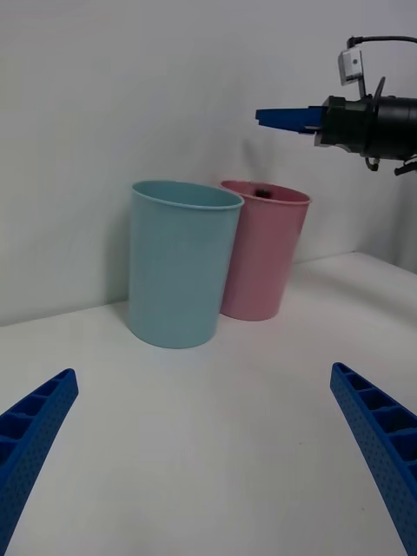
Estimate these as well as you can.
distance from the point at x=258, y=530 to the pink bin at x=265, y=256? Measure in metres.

0.362 m

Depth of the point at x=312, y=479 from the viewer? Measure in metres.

0.320 m

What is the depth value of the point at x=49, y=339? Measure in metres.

0.474 m

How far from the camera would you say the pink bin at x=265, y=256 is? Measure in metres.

0.541 m

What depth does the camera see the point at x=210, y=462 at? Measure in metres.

0.325 m

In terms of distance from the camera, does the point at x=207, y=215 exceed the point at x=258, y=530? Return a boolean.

True

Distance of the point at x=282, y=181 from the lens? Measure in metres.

0.726 m

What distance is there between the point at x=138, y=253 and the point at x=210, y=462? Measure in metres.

0.264 m

